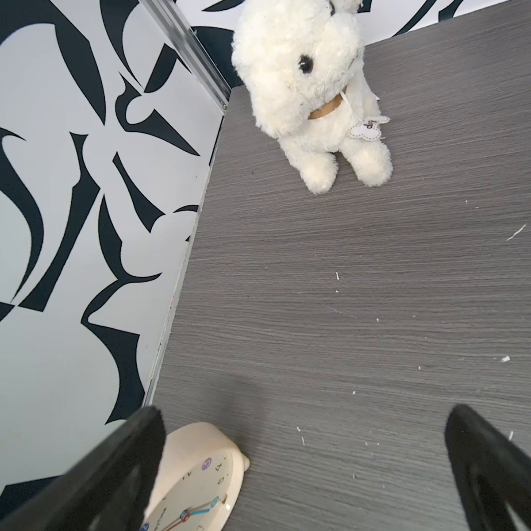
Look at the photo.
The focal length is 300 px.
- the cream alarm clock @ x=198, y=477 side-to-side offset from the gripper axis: left: 9 cm
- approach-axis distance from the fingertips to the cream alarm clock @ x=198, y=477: 8 cm
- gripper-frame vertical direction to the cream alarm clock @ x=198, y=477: down
